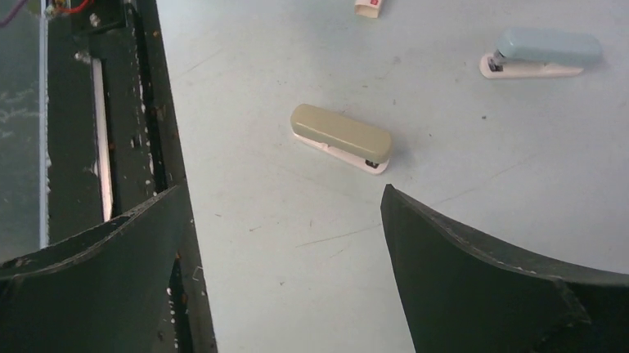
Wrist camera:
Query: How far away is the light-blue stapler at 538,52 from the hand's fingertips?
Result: 34.6 cm
